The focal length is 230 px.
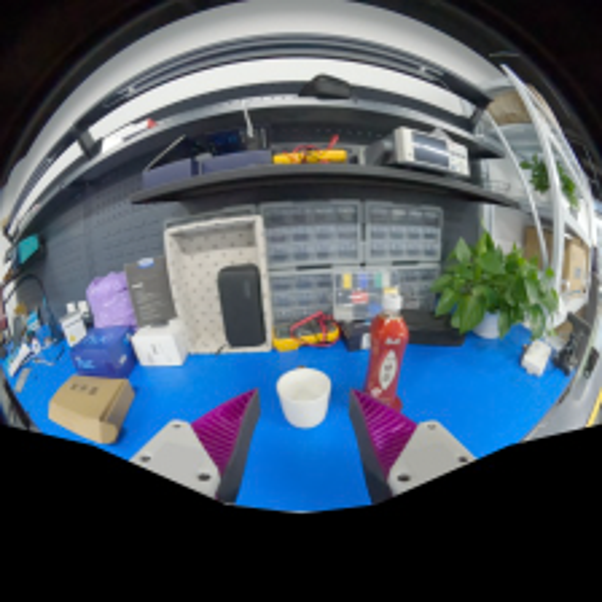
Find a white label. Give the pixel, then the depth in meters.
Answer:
(385,372), 0.343 meters

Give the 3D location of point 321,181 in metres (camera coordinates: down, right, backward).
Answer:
(-0.367, 0.058, -0.662)

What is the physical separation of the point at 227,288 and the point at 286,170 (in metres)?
0.307

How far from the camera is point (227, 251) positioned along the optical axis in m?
0.597

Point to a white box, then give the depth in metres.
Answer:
(159,345), 0.527 metres

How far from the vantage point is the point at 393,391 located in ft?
1.198

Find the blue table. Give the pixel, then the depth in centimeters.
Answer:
[458,404], 36.1 centimeters

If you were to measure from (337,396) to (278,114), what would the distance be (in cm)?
72.3

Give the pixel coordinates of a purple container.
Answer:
[111,302]

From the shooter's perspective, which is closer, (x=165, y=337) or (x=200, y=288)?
(x=165, y=337)

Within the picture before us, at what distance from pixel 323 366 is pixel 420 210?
535 millimetres

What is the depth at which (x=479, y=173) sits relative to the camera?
0.681m

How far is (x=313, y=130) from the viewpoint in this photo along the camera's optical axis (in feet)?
2.101

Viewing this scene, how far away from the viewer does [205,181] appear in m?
0.427

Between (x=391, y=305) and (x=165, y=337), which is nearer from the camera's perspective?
(x=391, y=305)

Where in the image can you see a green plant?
(493, 286)

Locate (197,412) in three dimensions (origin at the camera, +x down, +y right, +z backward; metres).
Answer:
(0.228, -0.212, -0.401)

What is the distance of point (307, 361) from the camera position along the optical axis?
22.39 inches

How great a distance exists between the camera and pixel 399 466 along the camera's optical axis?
0.064 metres

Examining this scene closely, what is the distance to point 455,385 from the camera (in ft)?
1.361

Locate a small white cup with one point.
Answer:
[305,399]

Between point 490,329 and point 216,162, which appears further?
point 490,329

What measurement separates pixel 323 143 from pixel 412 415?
2.653 feet
